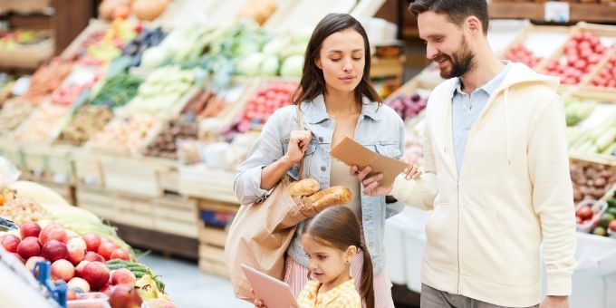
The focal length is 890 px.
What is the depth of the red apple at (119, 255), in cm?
379.1
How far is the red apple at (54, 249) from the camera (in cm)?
332.8
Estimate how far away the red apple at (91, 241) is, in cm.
378.7
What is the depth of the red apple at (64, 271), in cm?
323.6
